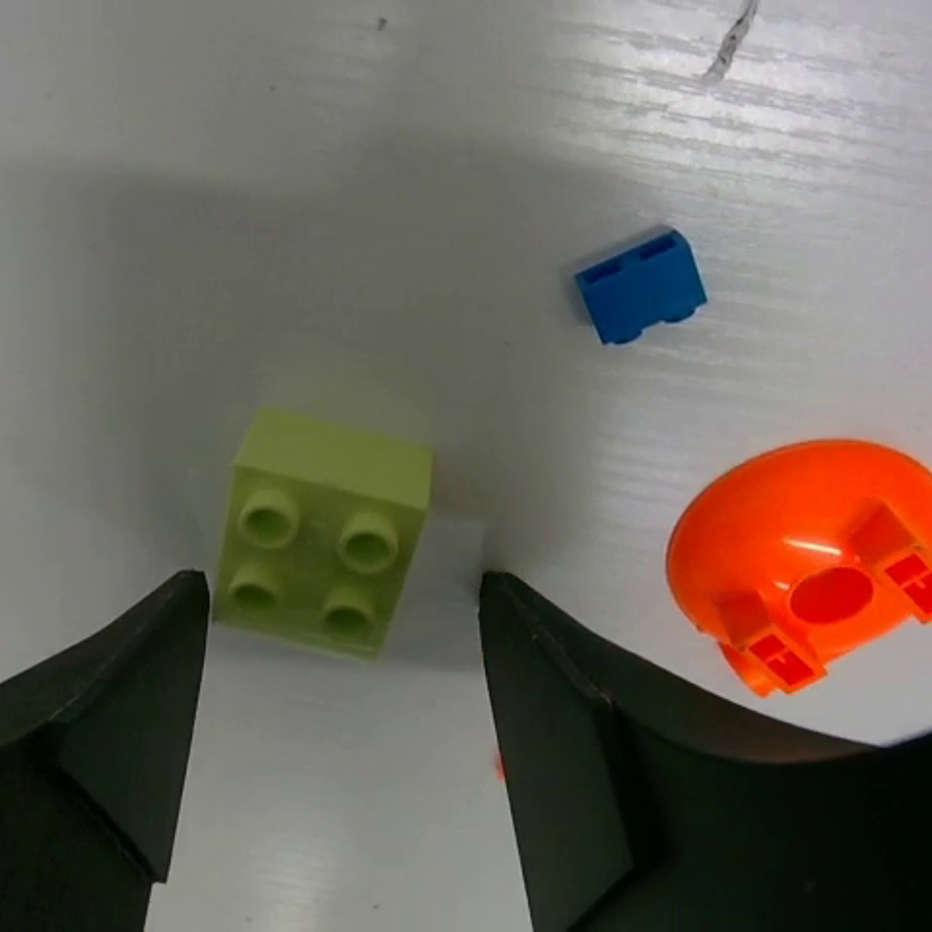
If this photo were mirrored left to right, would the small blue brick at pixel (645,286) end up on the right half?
No.
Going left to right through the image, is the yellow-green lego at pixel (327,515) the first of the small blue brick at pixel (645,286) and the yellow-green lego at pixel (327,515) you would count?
Yes.
